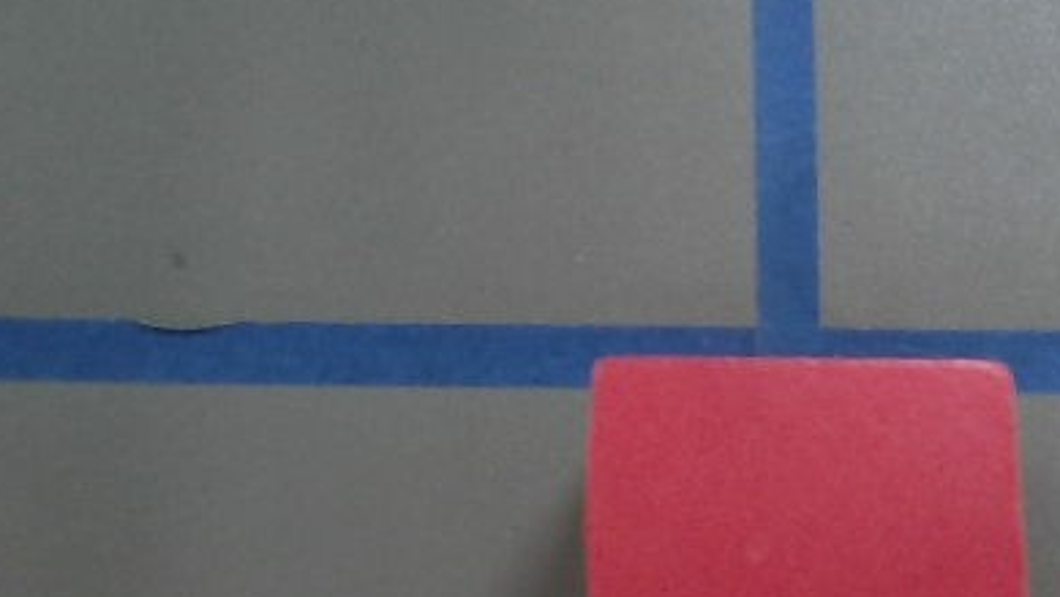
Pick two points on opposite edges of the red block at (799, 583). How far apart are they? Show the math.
Actual size ≈ 5.0 cm
Edges: (589, 583), (1025, 583)
Size in the image = 1025 - 589 = 436 px
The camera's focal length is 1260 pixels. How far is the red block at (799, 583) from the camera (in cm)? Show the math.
Distance from the camera = focal length · actual size / size in the image = 1260 · 5.0 / 436 = 14.4 cm
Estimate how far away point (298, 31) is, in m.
0.207
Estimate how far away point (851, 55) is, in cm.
20.5
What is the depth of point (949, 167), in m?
0.202
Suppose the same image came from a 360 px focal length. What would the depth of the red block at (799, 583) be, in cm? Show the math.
Distance from the camera = focal length · actual size / size in the image = 360 · 5.0 / 436 = 4.1 cm
